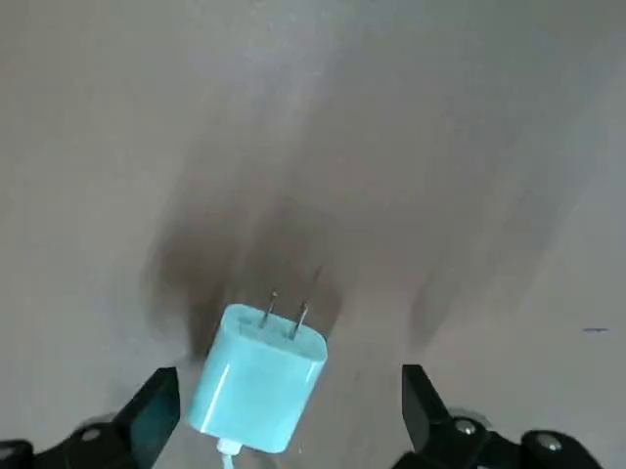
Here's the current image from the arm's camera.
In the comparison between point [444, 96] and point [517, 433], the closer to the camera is point [444, 96].
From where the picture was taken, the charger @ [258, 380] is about 137 mm away.
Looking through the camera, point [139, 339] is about 160 mm away.
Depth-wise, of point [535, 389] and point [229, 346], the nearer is point [229, 346].
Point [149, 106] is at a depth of 139 mm.
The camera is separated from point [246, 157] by 145 mm.
